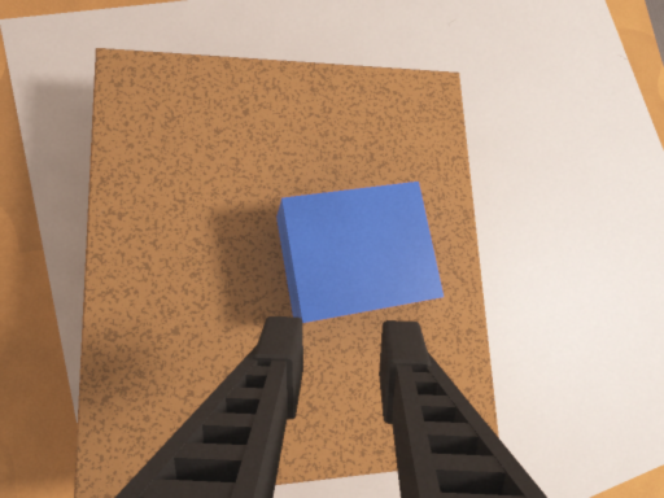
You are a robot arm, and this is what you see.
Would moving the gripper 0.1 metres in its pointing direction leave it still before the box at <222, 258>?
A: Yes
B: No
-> B
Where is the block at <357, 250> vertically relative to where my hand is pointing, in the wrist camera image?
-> up by 0.003 metres
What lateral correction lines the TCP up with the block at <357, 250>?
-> right by 0.004 metres
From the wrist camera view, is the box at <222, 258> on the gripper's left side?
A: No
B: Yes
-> B
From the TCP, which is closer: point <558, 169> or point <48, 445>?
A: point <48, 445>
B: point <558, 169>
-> A
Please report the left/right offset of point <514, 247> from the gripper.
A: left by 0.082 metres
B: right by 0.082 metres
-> B
